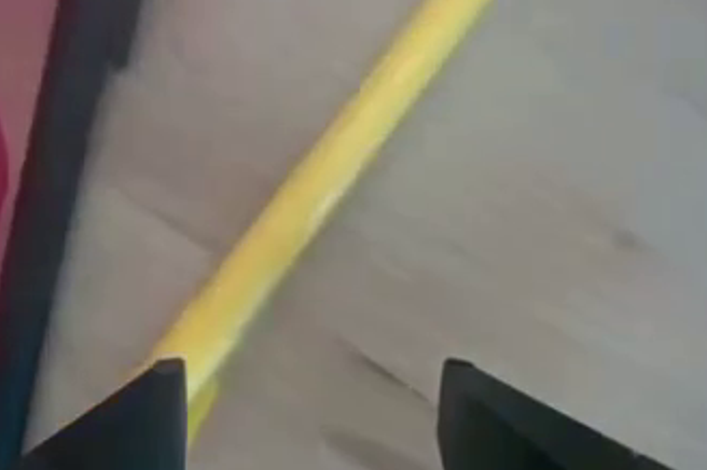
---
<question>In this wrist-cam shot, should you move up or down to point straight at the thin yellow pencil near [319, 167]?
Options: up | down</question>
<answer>up</answer>
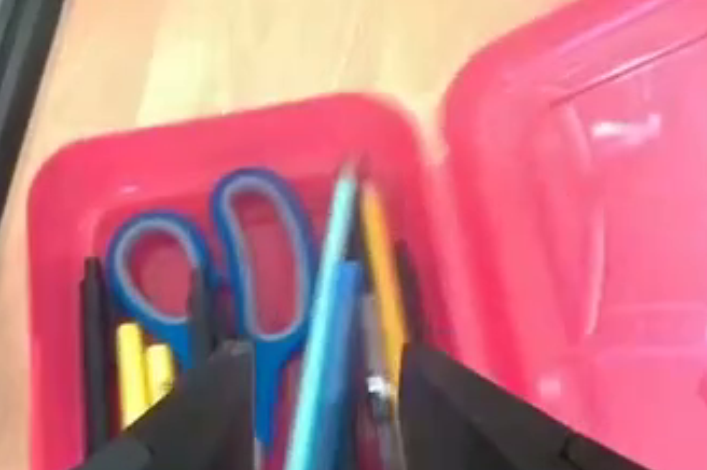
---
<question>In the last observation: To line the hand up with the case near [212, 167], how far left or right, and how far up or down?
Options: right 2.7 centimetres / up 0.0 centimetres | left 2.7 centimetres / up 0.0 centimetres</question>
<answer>left 2.7 centimetres / up 0.0 centimetres</answer>
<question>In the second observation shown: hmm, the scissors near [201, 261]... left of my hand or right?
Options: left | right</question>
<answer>left</answer>
